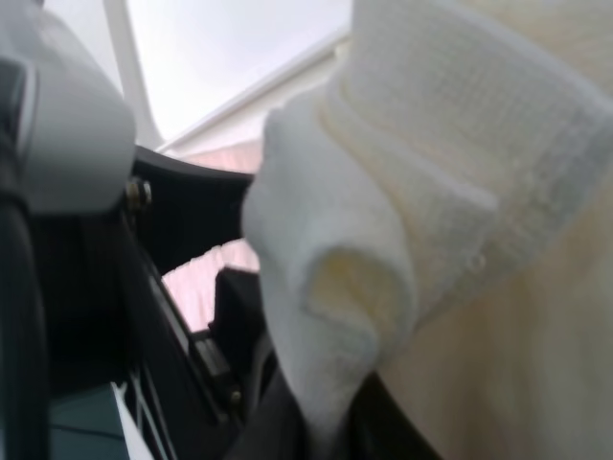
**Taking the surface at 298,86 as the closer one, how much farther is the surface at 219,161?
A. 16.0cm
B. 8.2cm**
B

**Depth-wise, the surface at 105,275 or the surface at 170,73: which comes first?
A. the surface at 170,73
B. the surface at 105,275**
B

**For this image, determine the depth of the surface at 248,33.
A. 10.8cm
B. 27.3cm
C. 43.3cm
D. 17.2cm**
B

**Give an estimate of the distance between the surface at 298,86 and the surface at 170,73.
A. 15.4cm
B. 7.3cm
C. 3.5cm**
A

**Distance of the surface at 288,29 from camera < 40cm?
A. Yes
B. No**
A

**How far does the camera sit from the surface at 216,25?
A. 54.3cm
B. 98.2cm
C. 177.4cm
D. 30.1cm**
D

